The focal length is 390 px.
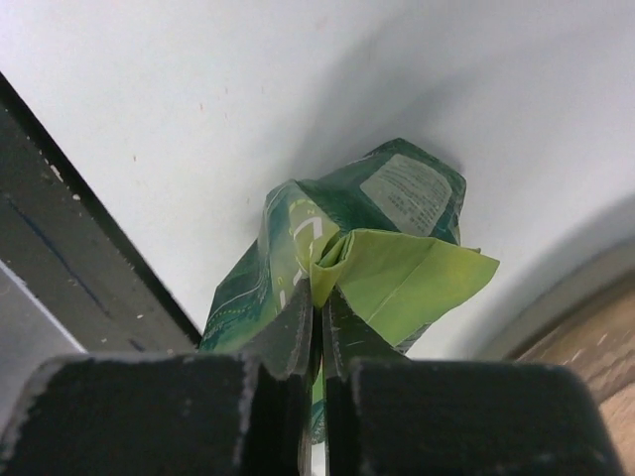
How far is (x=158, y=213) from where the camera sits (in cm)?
33.7

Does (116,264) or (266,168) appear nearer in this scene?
(266,168)

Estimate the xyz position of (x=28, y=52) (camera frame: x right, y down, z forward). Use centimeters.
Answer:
(-22.1, -14.2, 28.9)

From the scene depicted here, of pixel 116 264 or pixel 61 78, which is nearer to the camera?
pixel 61 78

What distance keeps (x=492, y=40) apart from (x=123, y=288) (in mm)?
373

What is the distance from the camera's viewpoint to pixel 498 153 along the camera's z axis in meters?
0.28

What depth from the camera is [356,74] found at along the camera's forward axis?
0.882 feet

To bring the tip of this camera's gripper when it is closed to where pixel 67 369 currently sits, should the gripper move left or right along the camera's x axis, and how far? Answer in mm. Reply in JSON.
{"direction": "left", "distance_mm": 21}

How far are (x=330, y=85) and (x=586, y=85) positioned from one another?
171 mm

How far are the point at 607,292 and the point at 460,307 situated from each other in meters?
0.11

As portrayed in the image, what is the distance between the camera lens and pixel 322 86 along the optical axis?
275mm

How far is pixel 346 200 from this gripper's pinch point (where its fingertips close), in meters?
0.06

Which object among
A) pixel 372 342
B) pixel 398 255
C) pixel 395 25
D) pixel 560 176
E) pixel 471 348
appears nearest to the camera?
pixel 372 342

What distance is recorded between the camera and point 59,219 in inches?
13.72

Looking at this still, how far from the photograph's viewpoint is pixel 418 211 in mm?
213

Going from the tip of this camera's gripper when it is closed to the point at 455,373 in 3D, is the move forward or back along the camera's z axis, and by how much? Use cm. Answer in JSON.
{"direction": "back", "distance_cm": 11.6}

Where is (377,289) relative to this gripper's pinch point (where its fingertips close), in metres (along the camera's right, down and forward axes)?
(0.024, 0.003, 0.006)

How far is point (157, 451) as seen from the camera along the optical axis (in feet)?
0.10

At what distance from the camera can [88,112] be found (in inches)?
11.97

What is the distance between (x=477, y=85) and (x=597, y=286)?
159mm

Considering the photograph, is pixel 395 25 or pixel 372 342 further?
pixel 395 25

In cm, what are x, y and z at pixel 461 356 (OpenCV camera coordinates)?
(13.3, 11.0, 36.6)

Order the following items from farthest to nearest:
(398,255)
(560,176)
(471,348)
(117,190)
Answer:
(471,348)
(117,190)
(560,176)
(398,255)

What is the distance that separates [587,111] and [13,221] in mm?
480

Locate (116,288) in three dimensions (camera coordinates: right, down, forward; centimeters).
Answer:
(-20.0, 4.6, 37.6)

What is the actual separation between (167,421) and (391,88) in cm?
27.5

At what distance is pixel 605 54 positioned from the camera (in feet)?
0.81
